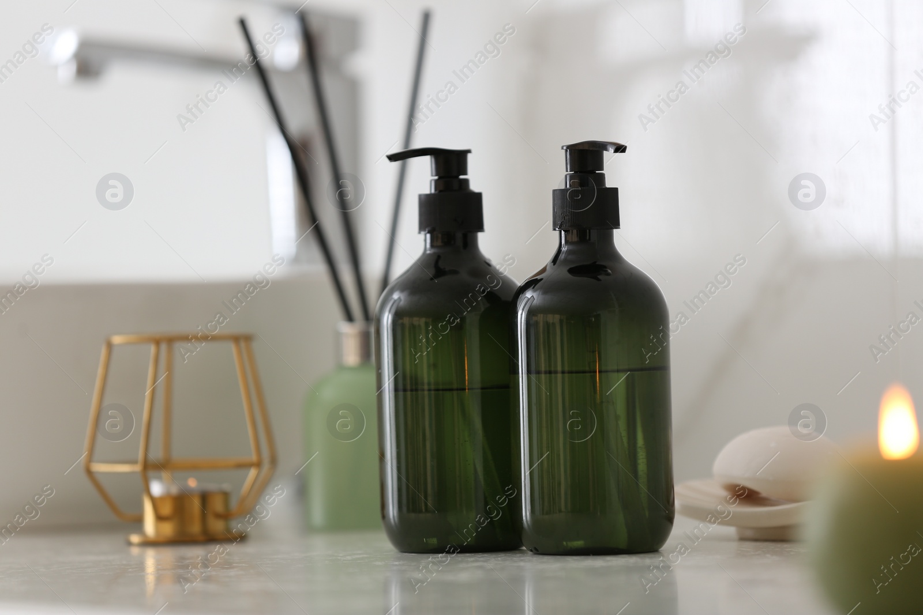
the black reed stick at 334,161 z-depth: 96cm.
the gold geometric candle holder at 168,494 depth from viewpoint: 87cm.
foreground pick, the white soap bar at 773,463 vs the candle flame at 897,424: The candle flame.
